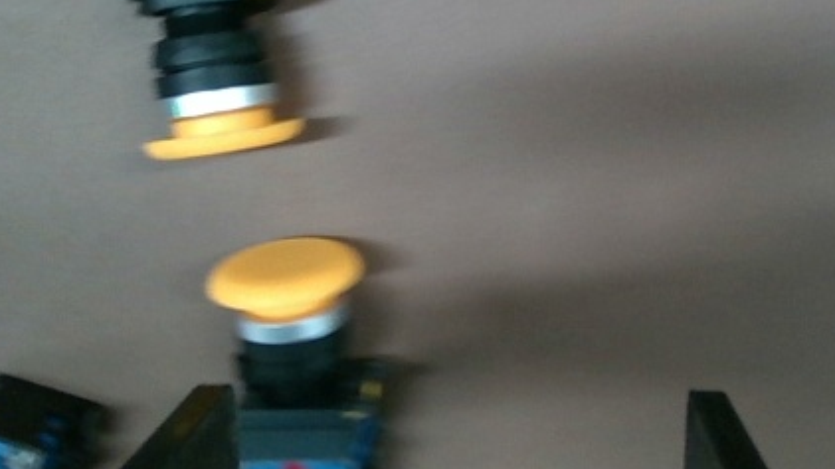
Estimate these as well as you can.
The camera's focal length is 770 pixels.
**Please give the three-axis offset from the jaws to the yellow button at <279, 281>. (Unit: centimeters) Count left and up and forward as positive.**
[+5.2, +1.4, +4.1]

